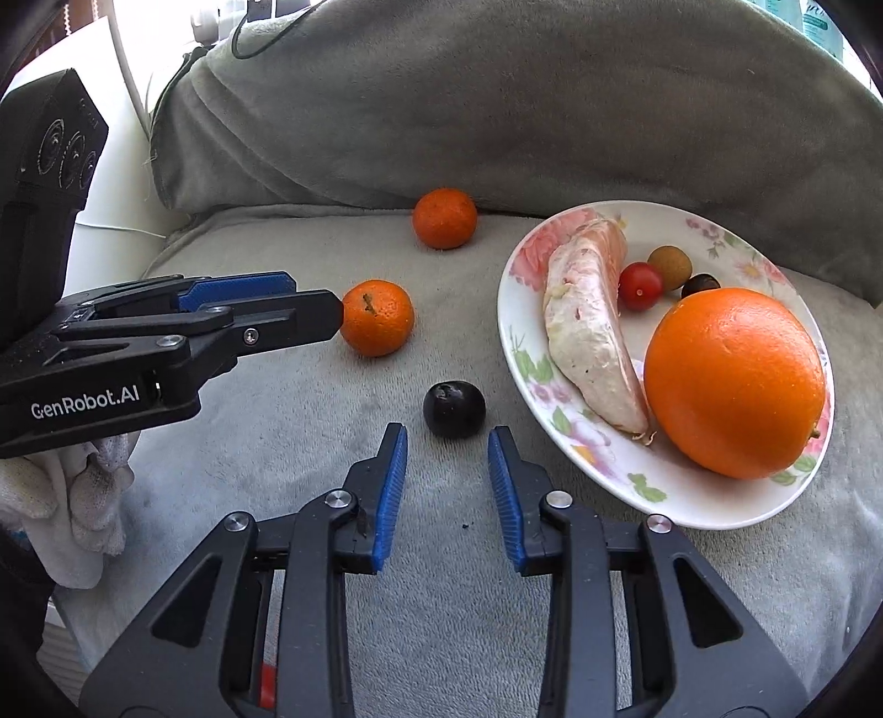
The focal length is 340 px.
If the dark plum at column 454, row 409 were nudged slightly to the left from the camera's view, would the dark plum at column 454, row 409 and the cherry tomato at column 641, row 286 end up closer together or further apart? further apart
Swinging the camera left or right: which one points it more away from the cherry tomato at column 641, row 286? left
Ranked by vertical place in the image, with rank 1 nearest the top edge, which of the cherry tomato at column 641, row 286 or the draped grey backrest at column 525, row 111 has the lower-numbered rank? the draped grey backrest
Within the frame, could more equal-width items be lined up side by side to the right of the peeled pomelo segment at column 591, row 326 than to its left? no
